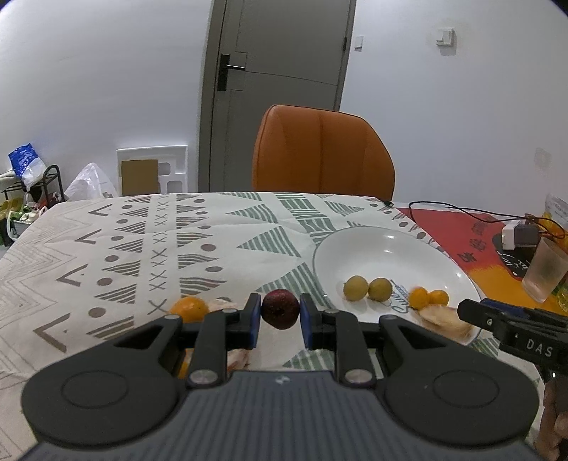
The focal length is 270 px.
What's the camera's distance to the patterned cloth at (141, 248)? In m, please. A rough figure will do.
0.30 m

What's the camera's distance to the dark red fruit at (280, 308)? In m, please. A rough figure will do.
0.13 m

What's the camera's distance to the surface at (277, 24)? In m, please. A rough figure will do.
1.20 m

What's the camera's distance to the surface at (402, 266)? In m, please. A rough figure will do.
0.32 m

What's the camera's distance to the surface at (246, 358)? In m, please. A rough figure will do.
0.20 m

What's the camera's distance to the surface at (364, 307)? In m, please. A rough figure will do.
0.26 m

